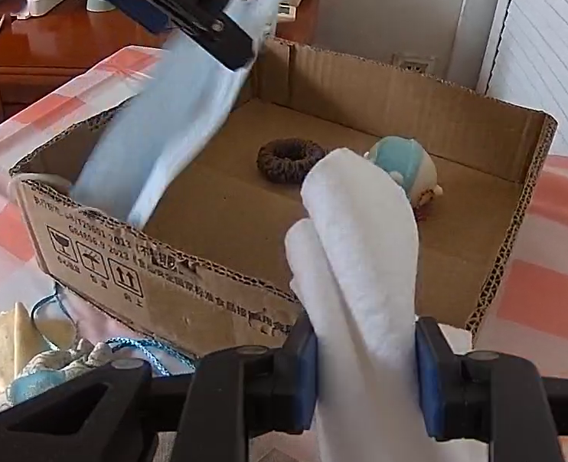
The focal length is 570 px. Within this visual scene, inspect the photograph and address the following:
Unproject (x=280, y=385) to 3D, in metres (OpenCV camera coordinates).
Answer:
(-0.001, 0.029, 0.104)

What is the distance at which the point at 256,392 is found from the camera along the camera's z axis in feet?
0.337

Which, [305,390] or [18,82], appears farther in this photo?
[18,82]

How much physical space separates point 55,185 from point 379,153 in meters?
0.201

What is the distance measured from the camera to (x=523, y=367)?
95mm

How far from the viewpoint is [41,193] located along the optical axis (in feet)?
0.923

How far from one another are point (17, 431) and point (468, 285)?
290 mm

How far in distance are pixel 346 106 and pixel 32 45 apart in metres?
0.526

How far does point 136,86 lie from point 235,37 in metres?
0.322

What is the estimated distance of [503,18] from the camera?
35.69 inches

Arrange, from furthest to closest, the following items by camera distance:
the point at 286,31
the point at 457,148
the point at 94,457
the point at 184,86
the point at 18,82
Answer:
the point at 286,31, the point at 18,82, the point at 457,148, the point at 184,86, the point at 94,457

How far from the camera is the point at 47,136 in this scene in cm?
45.9

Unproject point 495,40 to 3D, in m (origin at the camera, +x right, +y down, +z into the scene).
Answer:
(0.379, -0.348, 0.947)

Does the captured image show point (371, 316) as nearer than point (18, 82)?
Yes

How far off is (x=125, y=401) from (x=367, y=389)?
6.2cm

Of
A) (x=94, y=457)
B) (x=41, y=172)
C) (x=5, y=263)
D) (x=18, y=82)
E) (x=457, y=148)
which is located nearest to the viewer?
(x=94, y=457)

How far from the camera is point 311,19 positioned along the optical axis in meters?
0.840

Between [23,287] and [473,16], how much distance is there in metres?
0.928

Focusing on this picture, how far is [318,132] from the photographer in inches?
17.81

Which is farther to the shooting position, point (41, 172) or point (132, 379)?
point (41, 172)

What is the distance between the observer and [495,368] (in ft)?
0.318

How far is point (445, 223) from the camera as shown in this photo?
0.369 meters

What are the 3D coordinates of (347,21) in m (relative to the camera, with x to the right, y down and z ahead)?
(0.115, -0.398, 1.032)
